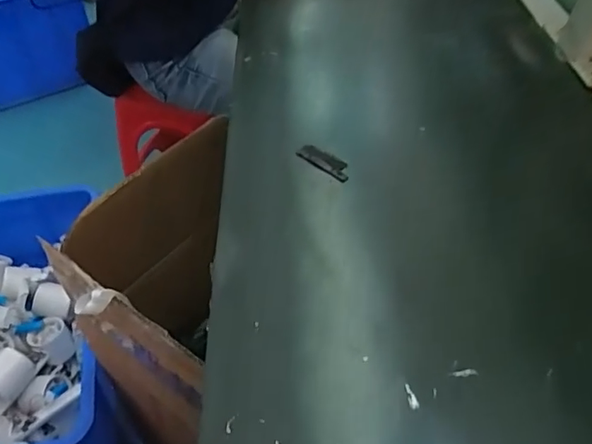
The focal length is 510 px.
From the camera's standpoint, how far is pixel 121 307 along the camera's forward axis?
478 millimetres

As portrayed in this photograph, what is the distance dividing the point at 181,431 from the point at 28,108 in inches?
57.48

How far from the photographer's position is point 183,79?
3.059 feet

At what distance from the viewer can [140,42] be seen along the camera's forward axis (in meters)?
0.923

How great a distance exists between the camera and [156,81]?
0.967 metres

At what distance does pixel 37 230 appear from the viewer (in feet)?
3.280

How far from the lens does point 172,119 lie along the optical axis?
40.56 inches

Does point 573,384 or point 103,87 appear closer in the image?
point 573,384

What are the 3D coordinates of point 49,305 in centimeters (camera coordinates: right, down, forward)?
(-41.1, 13.8, 85.4)

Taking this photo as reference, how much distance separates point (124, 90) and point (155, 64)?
0.443 feet

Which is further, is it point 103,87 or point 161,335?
point 103,87

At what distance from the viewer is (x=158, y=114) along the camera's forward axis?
1.035 metres

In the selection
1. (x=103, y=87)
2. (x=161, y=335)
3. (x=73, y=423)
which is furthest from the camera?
(x=103, y=87)

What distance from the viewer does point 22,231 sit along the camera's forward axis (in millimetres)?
997

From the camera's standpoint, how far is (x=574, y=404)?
25.4 cm

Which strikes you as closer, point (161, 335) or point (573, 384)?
point (573, 384)

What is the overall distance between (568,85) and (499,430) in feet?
1.055

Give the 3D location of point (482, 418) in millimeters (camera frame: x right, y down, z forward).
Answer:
(91, 95, 249)

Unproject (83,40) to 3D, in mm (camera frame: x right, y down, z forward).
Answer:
(-429, -365, 1032)

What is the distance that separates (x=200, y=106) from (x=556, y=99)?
0.673m

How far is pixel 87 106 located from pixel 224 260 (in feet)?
4.925

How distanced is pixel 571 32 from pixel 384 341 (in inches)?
14.45

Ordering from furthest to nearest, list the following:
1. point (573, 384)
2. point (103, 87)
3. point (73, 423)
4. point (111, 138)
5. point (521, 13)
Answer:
point (111, 138) → point (103, 87) → point (73, 423) → point (521, 13) → point (573, 384)
